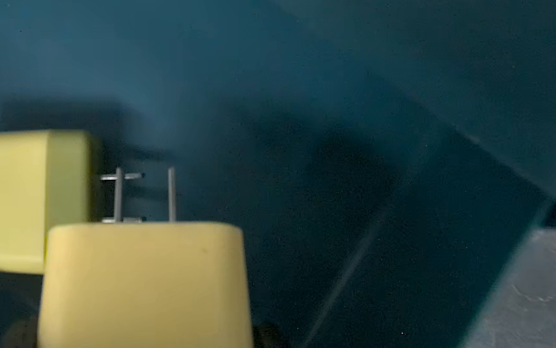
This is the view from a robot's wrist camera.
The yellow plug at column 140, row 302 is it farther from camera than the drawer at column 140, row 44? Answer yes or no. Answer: No
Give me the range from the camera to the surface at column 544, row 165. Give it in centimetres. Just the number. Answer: 9.3
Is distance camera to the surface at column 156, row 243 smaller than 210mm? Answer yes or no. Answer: Yes
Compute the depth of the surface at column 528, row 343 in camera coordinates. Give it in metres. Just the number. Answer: 0.274
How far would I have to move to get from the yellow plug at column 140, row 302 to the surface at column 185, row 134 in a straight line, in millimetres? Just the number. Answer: 86
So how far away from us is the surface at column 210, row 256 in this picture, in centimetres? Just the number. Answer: 8.8
